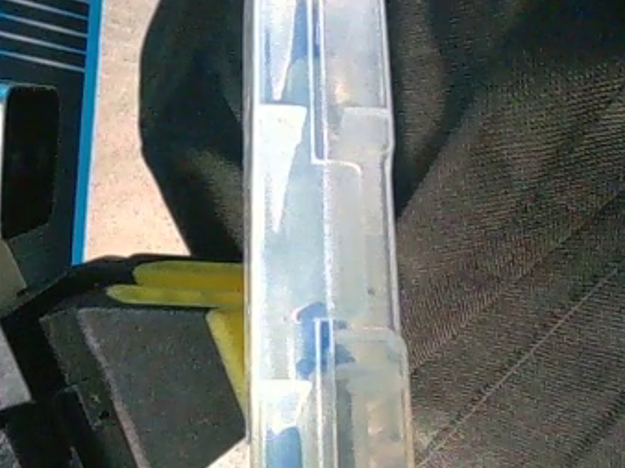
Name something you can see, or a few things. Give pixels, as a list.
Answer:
- clear plastic case [324,283]

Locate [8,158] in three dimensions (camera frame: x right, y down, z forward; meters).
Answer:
(-0.082, -0.020, 0.198)

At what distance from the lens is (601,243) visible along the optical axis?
18.5 centimetres

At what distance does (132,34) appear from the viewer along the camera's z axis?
0.65 meters

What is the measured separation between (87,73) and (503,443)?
661 mm

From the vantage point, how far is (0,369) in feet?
0.61

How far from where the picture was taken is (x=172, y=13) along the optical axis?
1.127 ft

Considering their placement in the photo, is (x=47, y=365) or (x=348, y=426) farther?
(x=47, y=365)

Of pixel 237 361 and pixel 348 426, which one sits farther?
pixel 237 361

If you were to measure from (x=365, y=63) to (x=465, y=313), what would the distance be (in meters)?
0.14

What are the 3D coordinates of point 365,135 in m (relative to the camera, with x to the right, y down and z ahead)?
(0.006, -0.012, 0.087)

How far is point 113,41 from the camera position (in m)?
0.69

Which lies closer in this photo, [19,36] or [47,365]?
[47,365]

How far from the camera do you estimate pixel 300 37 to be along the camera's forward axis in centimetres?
9.1

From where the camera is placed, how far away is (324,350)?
0.08 meters

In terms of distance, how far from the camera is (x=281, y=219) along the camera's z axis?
0.08m

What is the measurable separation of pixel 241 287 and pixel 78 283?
5.0 centimetres
